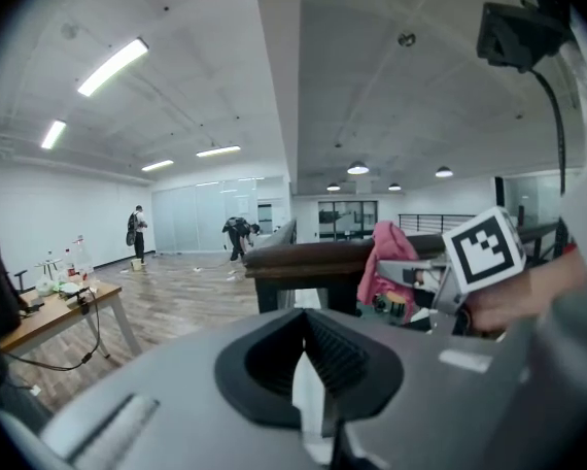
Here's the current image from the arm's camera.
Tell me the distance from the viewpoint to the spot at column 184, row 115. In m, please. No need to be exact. 2.54 m
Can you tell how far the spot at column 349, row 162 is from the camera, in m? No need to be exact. 5.84 m
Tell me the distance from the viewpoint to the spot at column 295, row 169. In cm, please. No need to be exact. 324 cm
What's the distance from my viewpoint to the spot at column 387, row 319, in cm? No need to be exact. 459 cm
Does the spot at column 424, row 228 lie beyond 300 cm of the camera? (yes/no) yes
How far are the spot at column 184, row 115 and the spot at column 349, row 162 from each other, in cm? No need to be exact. 583 cm
